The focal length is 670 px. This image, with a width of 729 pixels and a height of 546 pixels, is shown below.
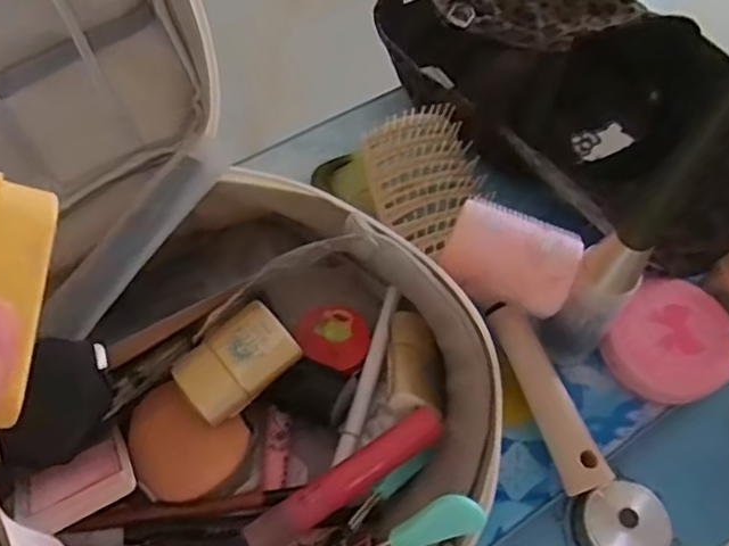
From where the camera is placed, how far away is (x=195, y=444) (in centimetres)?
31.8

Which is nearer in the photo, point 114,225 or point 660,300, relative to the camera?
point 114,225

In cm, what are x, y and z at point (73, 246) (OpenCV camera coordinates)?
(-14.6, -1.3, 33.1)

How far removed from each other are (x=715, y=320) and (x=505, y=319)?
0.125m

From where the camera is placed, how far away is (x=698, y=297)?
387 mm

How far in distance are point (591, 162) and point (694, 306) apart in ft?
0.405

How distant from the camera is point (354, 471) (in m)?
0.303

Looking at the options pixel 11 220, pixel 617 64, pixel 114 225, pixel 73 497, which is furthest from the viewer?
pixel 617 64

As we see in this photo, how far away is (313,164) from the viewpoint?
446 mm

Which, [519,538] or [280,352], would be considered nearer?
[280,352]

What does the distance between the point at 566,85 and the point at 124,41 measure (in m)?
0.288

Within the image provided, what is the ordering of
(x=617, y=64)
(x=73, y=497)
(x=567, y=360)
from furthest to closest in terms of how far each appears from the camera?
(x=617, y=64), (x=567, y=360), (x=73, y=497)

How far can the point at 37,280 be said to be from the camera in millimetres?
207

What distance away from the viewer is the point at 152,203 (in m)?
0.346

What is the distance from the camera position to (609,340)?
14.82 inches

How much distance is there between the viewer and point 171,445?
317 millimetres

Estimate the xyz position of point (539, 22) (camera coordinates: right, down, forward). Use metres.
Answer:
(0.124, -0.179, 0.477)

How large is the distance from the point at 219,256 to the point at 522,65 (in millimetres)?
237

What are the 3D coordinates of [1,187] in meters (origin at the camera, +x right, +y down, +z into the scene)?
(-0.113, -0.027, 0.205)

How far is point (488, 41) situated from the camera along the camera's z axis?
45.8 cm

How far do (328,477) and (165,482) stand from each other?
7.8 centimetres

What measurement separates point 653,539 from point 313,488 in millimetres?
177
